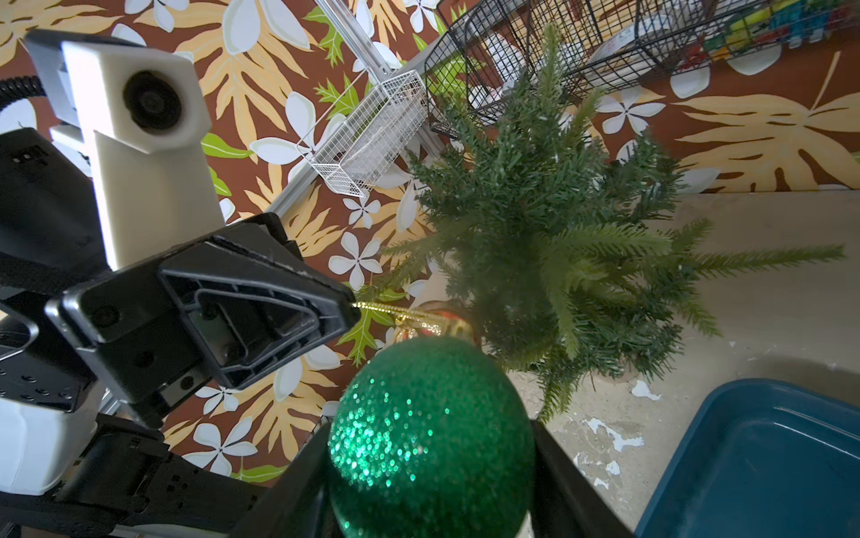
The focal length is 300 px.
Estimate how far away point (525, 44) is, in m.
0.485
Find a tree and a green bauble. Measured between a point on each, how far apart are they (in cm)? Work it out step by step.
Tree: at (571, 284), depth ≈ 22.4 cm
Green bauble: at (431, 443), depth ≈ 6.7 cm
Gap in the image plane ≈ 10.9 cm
Depth gap = 22.4 - 6.7 = 15.7 cm
Straight-line distance = sqrt(gap in the image plane^2 + depth gap^2) = sqrt(10.9^2 + 15.7^2) = 19.1 cm
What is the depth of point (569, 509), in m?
0.065
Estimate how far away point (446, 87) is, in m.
0.655
